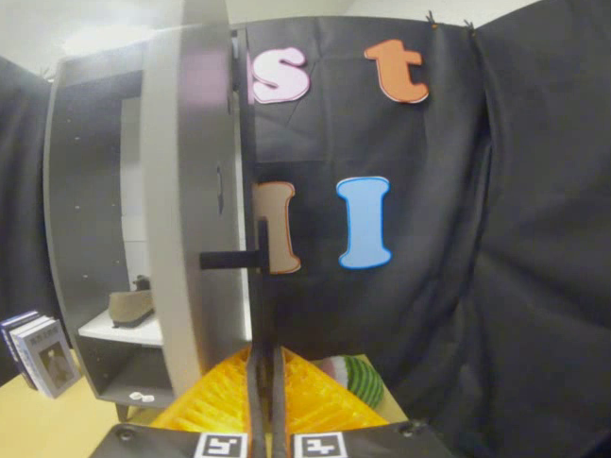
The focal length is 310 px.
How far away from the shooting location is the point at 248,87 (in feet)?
1.465

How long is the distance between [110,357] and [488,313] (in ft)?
3.459

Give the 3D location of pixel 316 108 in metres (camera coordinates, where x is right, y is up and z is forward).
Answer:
(0.042, 0.420, 0.876)

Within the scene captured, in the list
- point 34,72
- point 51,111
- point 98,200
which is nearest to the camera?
point 51,111

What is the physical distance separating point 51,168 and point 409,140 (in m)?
0.926

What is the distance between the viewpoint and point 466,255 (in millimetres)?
891

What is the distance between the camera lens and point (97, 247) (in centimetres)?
56.9

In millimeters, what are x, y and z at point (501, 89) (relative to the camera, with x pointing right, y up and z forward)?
(631, 488, 725)

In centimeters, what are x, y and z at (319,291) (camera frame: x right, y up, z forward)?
(4.7, -22.3, 95.1)

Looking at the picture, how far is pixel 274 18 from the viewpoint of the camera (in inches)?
33.43

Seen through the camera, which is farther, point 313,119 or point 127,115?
point 313,119

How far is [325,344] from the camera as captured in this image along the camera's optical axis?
97.7cm

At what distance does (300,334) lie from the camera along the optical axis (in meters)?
0.976

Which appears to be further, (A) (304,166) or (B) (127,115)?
(A) (304,166)

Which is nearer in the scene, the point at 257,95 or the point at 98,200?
the point at 98,200

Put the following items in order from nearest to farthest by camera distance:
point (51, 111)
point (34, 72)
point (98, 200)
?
point (51, 111)
point (98, 200)
point (34, 72)

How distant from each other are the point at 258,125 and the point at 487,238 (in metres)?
0.815

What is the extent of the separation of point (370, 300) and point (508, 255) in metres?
0.460

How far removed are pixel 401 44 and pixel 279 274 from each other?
96.7 cm

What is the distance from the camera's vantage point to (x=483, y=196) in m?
0.854

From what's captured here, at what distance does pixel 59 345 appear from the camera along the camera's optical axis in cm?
59.9

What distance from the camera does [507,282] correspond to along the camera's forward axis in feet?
2.470

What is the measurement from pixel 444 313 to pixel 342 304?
35.9 centimetres
